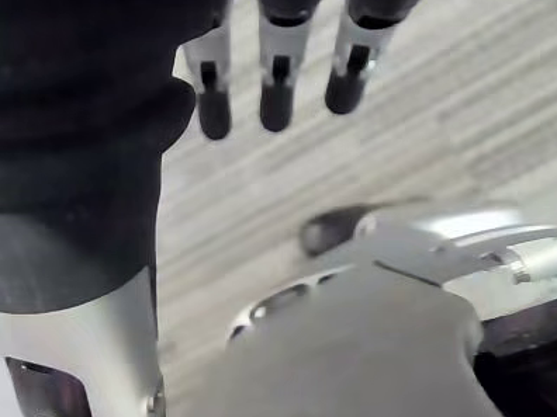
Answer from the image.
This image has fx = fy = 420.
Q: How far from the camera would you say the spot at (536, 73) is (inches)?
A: 21.2
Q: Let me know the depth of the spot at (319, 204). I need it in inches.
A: 23.1
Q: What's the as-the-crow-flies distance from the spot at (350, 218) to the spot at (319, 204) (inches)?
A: 1.8
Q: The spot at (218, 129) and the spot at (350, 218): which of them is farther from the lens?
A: spot at (350, 218)
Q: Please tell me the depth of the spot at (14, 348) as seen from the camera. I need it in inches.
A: 3.2
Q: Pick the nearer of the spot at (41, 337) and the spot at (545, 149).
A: spot at (41, 337)
